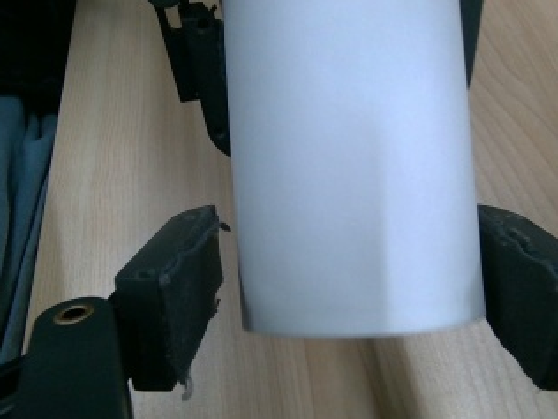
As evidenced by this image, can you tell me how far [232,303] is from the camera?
16.3 cm

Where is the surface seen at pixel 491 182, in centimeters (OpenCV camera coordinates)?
(9.8, -1.2, 16.9)

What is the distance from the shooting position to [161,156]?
0.679ft

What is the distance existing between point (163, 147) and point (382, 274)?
170 millimetres

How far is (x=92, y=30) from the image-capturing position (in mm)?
269

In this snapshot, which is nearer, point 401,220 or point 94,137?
point 401,220

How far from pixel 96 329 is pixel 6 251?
14.5 centimetres

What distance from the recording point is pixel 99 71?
9.76 inches

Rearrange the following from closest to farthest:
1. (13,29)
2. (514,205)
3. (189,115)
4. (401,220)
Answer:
(401,220)
(514,205)
(189,115)
(13,29)

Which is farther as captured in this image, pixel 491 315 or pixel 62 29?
pixel 62 29

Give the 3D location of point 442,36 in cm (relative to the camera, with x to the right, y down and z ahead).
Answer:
(3.1, -3.3, 7.0)

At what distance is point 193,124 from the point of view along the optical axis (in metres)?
0.21

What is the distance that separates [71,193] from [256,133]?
0.15 meters

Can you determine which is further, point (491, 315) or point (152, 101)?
point (152, 101)

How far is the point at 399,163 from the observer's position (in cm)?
6.6

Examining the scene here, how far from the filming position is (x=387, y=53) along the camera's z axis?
6.6cm

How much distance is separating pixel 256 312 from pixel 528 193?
0.14m

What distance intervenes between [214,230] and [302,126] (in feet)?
0.12

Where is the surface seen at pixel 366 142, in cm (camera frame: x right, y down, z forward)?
(1.5, -1.2, 6.6)

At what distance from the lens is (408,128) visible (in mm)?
67

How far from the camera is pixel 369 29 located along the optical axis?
0.07 metres

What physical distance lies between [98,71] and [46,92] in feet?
0.17

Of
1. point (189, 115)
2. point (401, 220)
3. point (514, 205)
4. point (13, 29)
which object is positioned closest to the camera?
point (401, 220)
